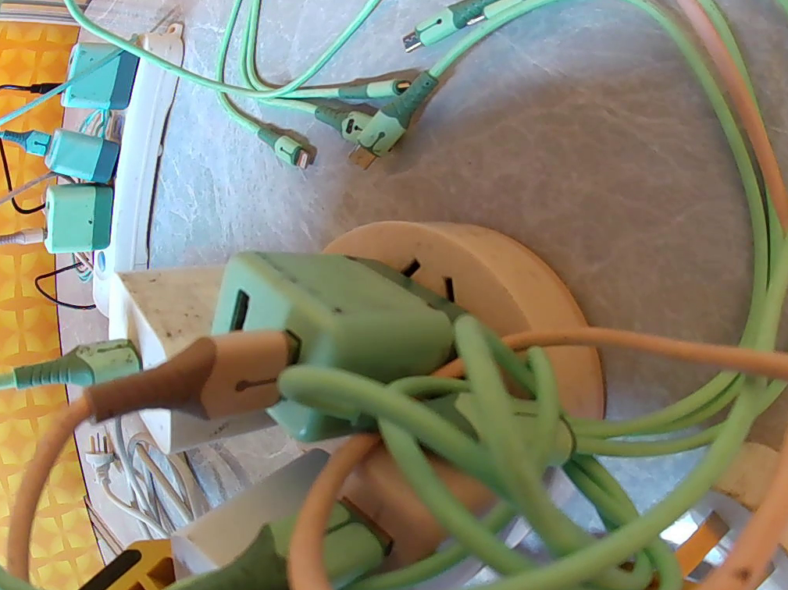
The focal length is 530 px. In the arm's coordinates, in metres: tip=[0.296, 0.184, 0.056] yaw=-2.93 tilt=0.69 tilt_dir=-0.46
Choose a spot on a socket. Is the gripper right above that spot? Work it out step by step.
Socket: at (492, 268)
Where the gripper would land: (459, 565)
Error right in the image ≈ -0.010 m, after correcting for the viewing angle (in raw pixels, the point is right of the landing spot)
Error up in the image ≈ 0.055 m
Image right, in the arm's axes = (cos(yaw), sin(yaw)) = (cos(-2.93), sin(-2.93)) = (-0.978, -0.210)
Image up, in the arm's axes = (-sin(yaw), cos(yaw)) = (0.210, -0.978)
Move = error right × image right + error up × image up = -0.010 × (-0.978, -0.210) + 0.055 × (0.210, -0.978) = (0.021, -0.052) m
Goal = tip + move = (0.296, 0.184) + (0.021, -0.052) = (0.317, 0.132) m
Length of the move = √(0.021² + (-0.052)²) = 0.056 m
Lined up (within 0.02 m)? 0.056 ≥ 0.02, so no
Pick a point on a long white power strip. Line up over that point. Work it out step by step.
Long white power strip: at (145, 136)
Where the gripper would land: (459, 565)
Error right in the image ≈ -0.260 m
Error up in the image ≈ 0.143 m
Image right, in the arm's axes = (cos(yaw), sin(yaw)) = (cos(-2.93), sin(-2.93)) = (-0.978, -0.210)
Image up, in the arm's axes = (-sin(yaw), cos(yaw)) = (0.210, -0.978)
Move = error right × image right + error up × image up = -0.260 × (-0.978, -0.210) + 0.143 × (0.210, -0.978) = (0.284, -0.085) m
Goal = tip + move = (0.296, 0.184) + (0.284, -0.085) = (0.580, 0.099) m
Length of the move = √(0.284² + (-0.085)²) = 0.296 m
Lined up to begin with (within 0.02 m)? 0.296 ≥ 0.02, so no
